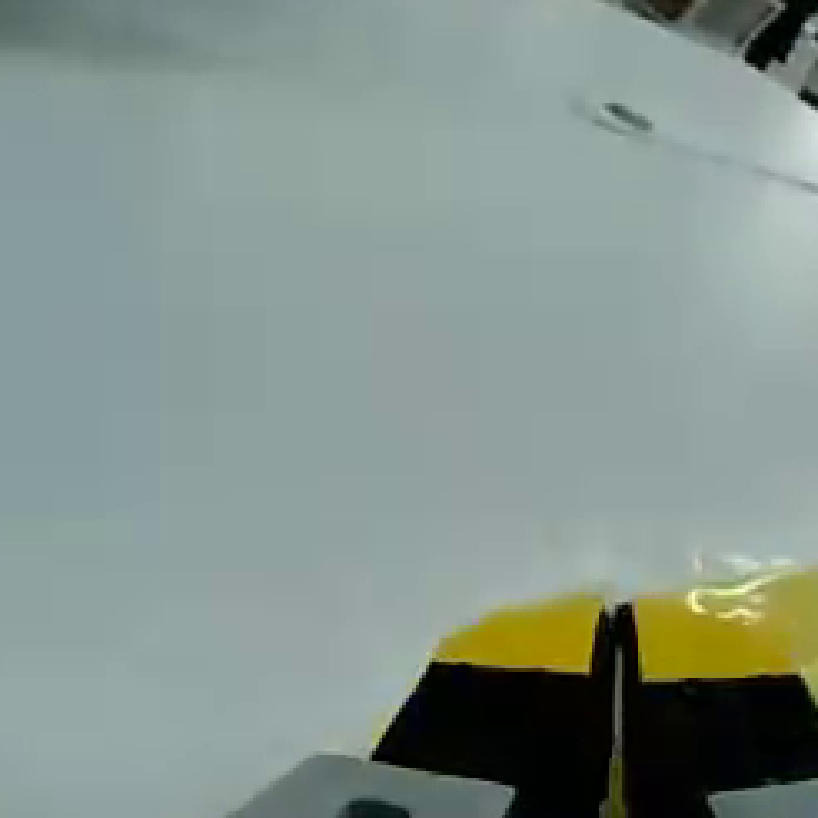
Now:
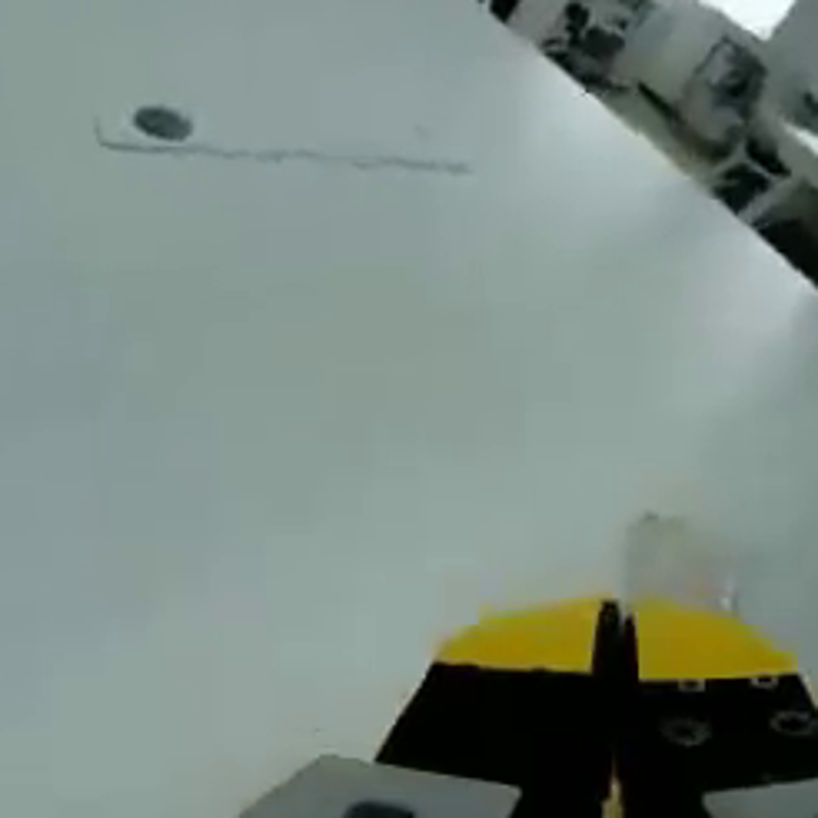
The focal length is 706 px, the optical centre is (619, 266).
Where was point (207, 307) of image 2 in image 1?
[725, 241]
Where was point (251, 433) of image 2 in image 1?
[787, 318]
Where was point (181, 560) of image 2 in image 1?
[778, 377]
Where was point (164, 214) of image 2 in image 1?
[666, 179]
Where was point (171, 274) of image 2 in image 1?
[692, 216]
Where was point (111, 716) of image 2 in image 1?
[766, 458]
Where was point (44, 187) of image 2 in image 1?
[573, 143]
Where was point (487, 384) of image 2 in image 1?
out of view
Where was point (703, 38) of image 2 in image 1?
out of view
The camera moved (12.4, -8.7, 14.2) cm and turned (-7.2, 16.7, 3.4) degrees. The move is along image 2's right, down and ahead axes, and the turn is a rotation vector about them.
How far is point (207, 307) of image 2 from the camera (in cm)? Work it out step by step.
Match in image 1: (725, 241)
Lens distortion: too large to triangulate
Depth: about 27.9 cm
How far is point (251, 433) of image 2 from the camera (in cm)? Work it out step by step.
Match in image 1: (787, 318)
Lens distortion: too large to triangulate
Depth: about 24.3 cm
